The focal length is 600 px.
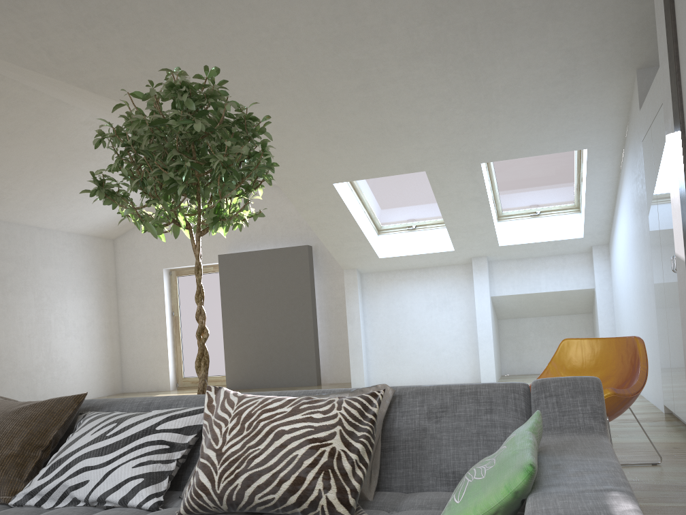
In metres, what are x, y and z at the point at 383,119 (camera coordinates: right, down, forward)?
(0.39, -1.29, 5.80)

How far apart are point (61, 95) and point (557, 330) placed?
696 cm

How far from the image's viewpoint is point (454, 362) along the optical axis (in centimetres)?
827

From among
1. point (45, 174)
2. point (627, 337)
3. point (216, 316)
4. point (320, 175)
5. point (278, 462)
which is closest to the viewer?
point (278, 462)

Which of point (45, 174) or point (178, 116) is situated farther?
point (45, 174)

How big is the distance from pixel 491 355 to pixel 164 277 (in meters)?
6.04

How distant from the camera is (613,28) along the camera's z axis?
466cm

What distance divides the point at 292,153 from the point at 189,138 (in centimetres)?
389

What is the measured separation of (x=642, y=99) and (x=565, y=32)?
898mm

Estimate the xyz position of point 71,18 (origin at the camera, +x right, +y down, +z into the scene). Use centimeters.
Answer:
(-210, -184, 504)

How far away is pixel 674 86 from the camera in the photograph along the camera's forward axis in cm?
294

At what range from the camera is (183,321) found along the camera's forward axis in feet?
36.0

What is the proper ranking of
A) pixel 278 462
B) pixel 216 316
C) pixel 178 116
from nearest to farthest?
pixel 278 462
pixel 178 116
pixel 216 316

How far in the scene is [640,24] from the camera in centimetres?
461

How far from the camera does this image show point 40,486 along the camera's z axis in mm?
1835

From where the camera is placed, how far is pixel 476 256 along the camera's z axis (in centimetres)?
813

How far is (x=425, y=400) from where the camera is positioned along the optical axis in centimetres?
182

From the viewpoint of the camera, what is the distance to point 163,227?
2.57 meters

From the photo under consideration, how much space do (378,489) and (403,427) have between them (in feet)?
0.64

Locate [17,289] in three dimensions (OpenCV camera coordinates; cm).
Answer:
(-477, 49, 923)

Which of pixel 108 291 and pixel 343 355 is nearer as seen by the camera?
pixel 343 355

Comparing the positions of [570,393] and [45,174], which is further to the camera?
[45,174]

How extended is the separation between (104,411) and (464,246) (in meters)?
6.24
